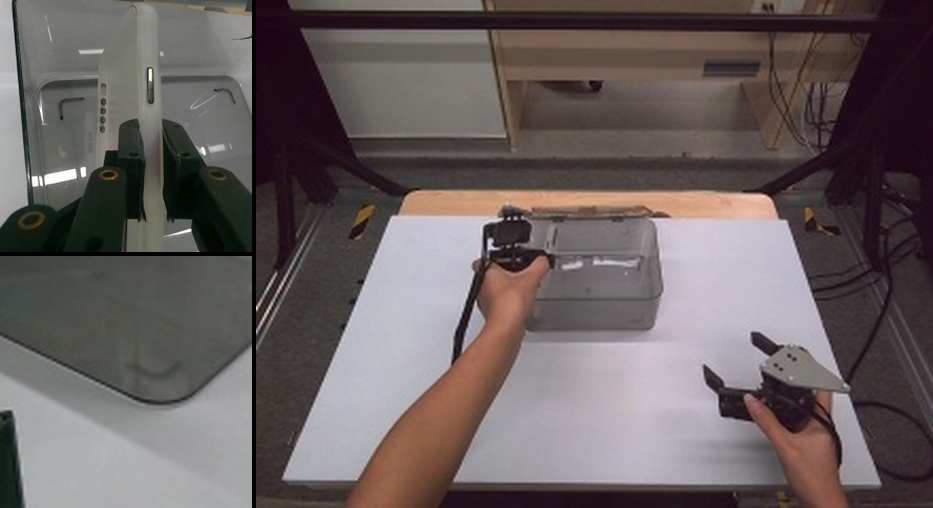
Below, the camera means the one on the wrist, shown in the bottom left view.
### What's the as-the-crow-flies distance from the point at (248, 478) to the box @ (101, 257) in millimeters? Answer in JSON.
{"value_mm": 105}

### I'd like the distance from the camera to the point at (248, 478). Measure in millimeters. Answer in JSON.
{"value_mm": 217}

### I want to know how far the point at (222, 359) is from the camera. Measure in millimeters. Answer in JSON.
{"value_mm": 270}

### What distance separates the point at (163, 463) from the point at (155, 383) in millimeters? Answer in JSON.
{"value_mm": 39}

